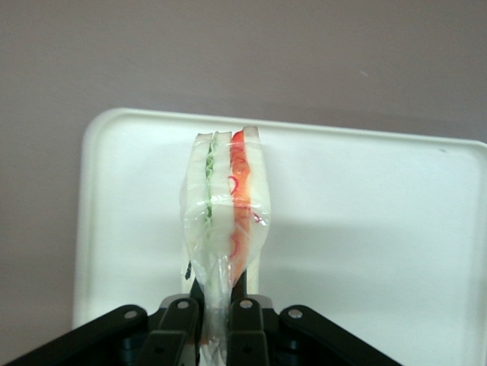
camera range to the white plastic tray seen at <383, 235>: 11 inches
